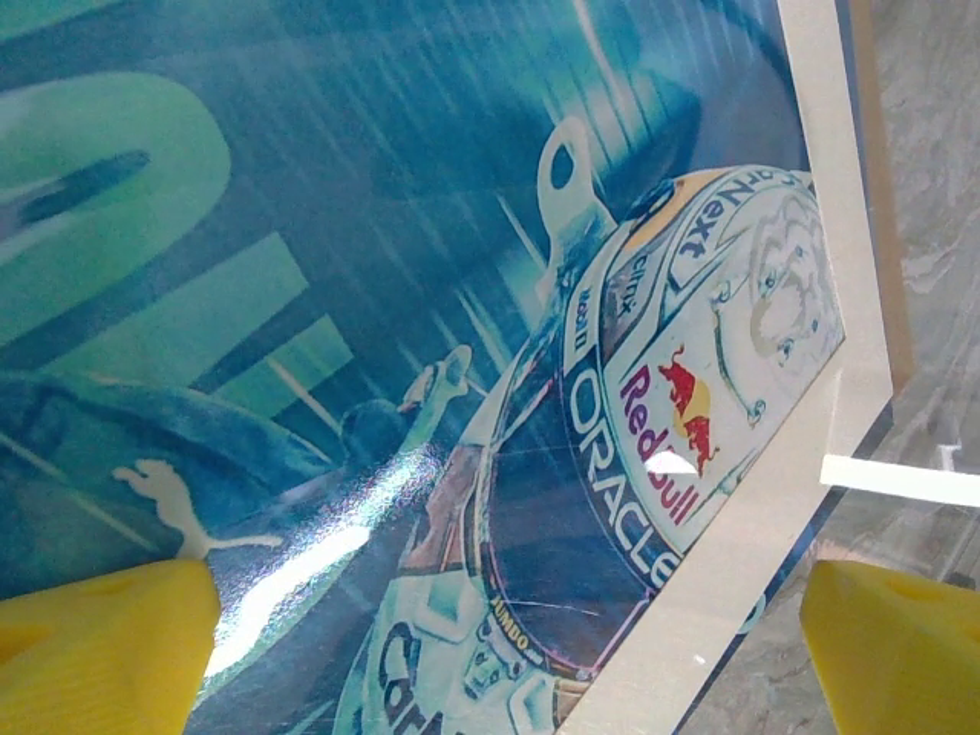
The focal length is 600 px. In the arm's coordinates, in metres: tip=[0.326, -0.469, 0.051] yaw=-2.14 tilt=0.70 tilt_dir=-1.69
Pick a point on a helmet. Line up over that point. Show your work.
Helmet: pixel (689, 351)
Going straight down, the gripper lands at: (414, 529)
Offset right in the image ≈ 0.083 m
Offset up in the image ≈ 0.028 m
Image right, in the arm's axes = (cos(yaw), sin(yaw)) = (cos(-2.14), sin(-2.14)) = (-0.539, -0.842)
Image up, in the arm's axes = (-sin(yaw), cos(yaw)) = (0.842, -0.539)
Move = offset right × image right + offset up × image up = 0.083 × (-0.539, -0.842) + 0.028 × (0.842, -0.539) = (-0.021, -0.085) m
Target = tip + move = (0.326, -0.469) + (-0.021, -0.085) = (0.305, -0.554) m
Length of the move = √((-0.021)² + (-0.085)²) = 0.088 m
Already lined up (within 0.02 m)? 0.088 ≥ 0.02, so no
